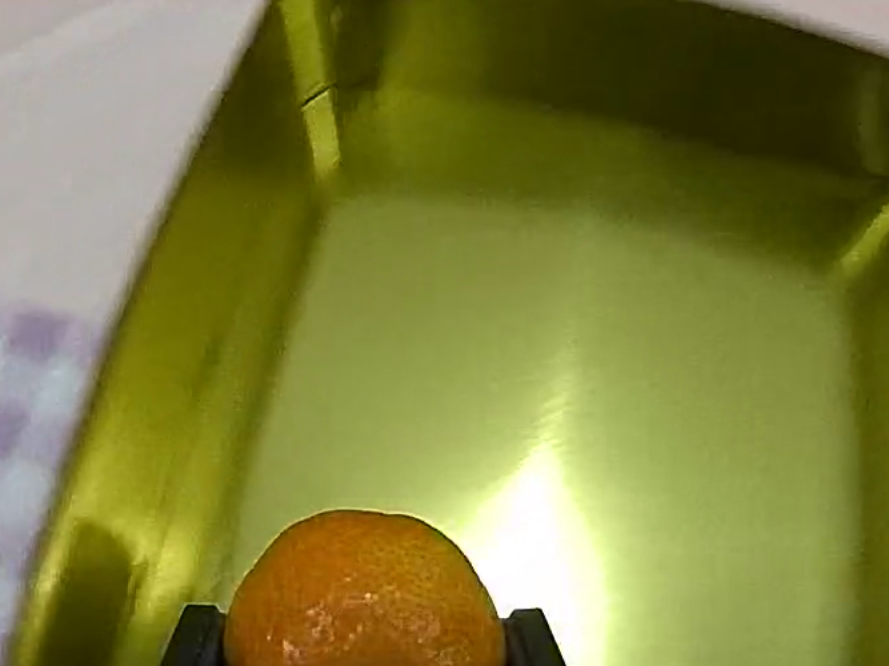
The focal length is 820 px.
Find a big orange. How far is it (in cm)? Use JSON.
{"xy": [359, 636], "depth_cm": 10.0}
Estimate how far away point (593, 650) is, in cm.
15.9
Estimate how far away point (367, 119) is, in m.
0.212
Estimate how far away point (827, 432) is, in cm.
17.0
